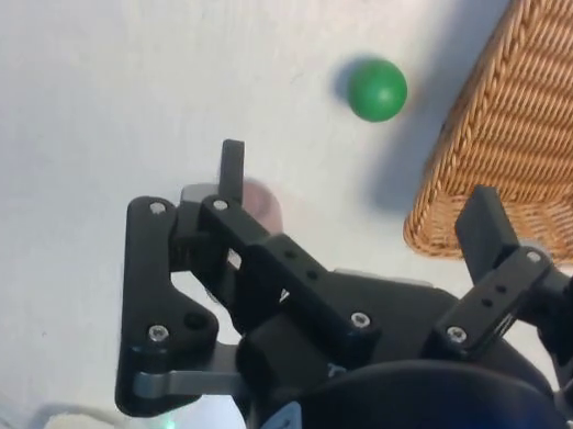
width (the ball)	0.041 m
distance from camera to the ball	0.476 m
